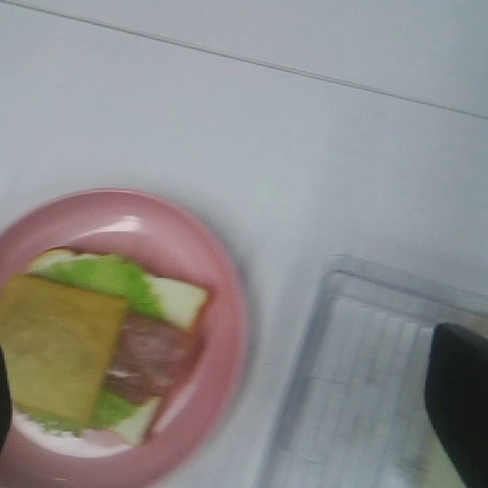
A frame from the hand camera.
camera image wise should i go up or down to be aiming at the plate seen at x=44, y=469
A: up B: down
B: down
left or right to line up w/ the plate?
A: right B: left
B: left
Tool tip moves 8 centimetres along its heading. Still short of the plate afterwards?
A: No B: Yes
B: Yes
